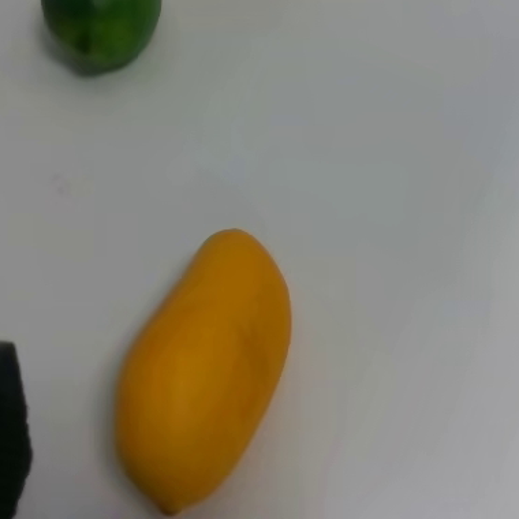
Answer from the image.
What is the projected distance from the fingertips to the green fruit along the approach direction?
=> 35.7 cm
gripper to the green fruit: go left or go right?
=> left
